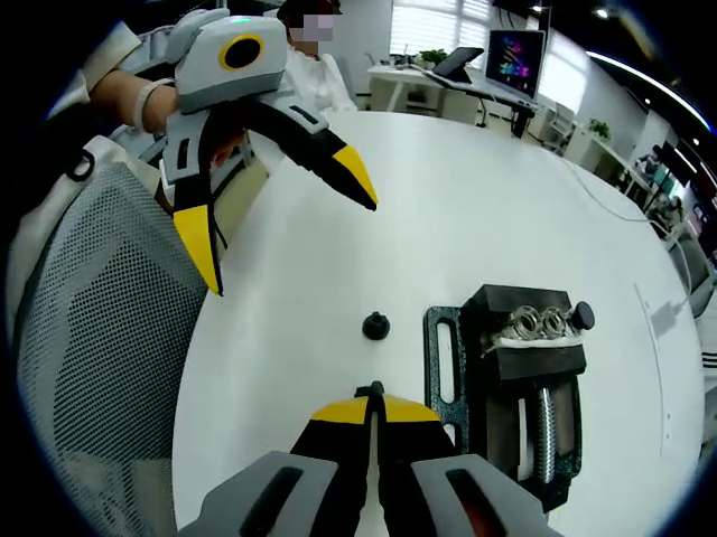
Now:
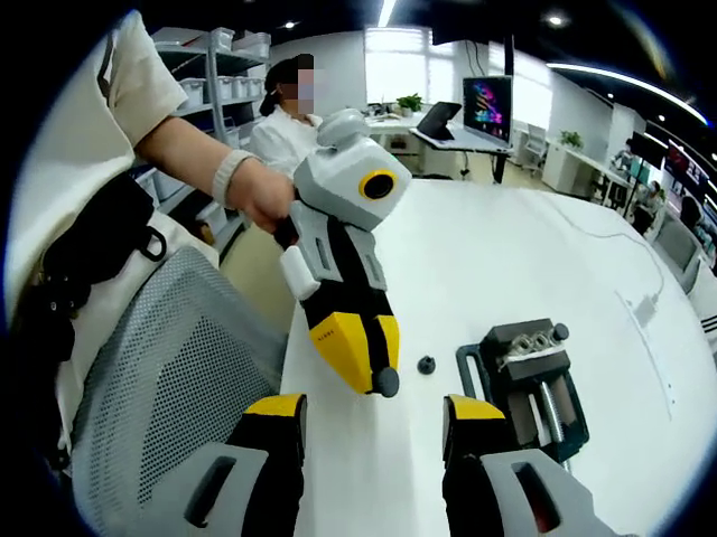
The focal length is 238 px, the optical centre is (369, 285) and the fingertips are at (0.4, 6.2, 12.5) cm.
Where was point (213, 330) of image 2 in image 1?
[135, 257]
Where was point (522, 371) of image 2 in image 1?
[517, 367]
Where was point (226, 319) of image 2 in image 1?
[151, 246]
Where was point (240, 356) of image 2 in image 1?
[163, 289]
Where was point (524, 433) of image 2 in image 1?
[499, 458]
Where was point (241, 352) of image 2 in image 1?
[164, 285]
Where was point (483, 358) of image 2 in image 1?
[462, 331]
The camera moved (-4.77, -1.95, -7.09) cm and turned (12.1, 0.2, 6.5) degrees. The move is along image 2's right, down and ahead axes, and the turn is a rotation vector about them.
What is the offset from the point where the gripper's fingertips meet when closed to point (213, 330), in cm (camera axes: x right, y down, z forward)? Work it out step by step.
In image 1: (135, 257)
Lens distortion: too large to triangulate
Estimated depth ~ 19.3 cm
Right of the camera ~ -15.3 cm
Down from the camera ~ 4.4 cm
From the fingertips = (right, down, depth) - fingertips = (-15.3, 4.4, 19.3) - (0.4, 6.2, 12.5) = (-15.7, -1.8, 6.8) cm
Would the fingertips close on that exact spot? no
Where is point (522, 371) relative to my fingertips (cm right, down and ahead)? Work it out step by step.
In image 1: (517, 367)
Lens distortion: too large to triangulate
Estimated depth ~ 16.7 cm
Right of the camera ~ 13.4 cm
Down from the camera ~ 7.6 cm
From the fingertips = (right, down, depth) - fingertips = (13.4, 7.6, 16.7) - (0.4, 6.2, 12.5) = (13.0, 1.4, 4.2) cm
Would the fingertips close on that exact spot? no
